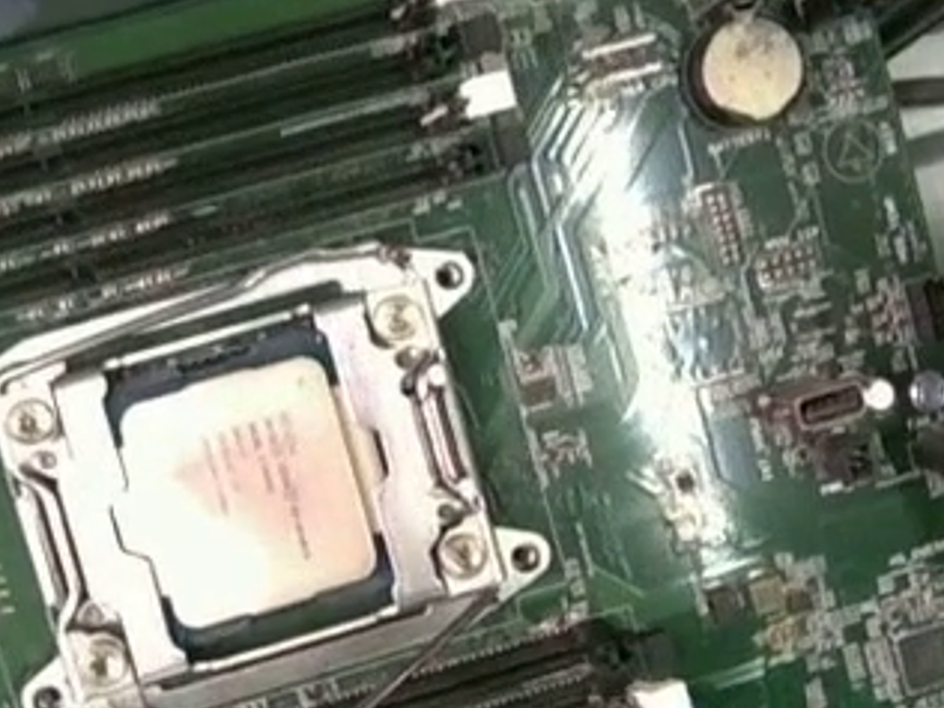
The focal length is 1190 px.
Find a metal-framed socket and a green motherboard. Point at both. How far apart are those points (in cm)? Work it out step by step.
Metal-framed socket: pixel (425, 422), depth ≈ 22.1 cm
Green motherboard: pixel (778, 318), depth ≈ 23.2 cm
Gap across the image ≈ 7.3 cm
Depth gap = 23.2 − 22.1 = 1.1 cm
Straight-line distance = √(gap across the image² + depth gap²) = √(7.3² + 1.1²) = 7.4 cm
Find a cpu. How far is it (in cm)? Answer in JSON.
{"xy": [237, 503], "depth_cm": 21.5}
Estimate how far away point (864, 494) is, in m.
0.235
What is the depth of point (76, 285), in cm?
21.9
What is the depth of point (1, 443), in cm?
21.5
